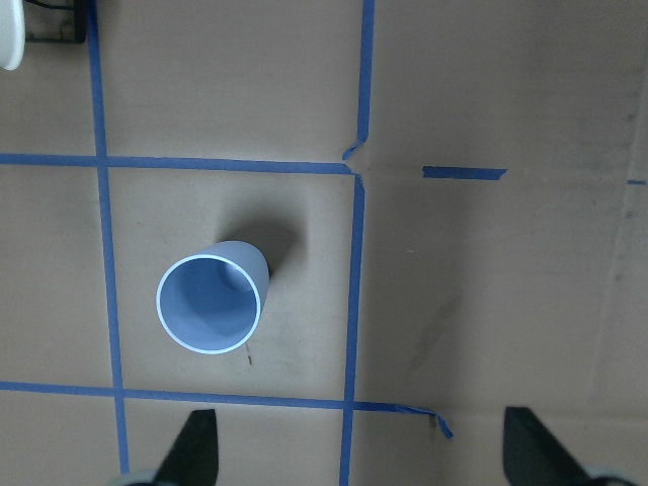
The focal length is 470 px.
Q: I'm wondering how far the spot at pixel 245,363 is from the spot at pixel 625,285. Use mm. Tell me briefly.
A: Roughly 373 mm in a straight line.
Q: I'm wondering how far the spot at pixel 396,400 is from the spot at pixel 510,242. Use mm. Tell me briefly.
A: Roughly 193 mm in a straight line.
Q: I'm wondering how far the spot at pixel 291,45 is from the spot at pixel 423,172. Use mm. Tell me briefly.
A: Roughly 160 mm in a straight line.
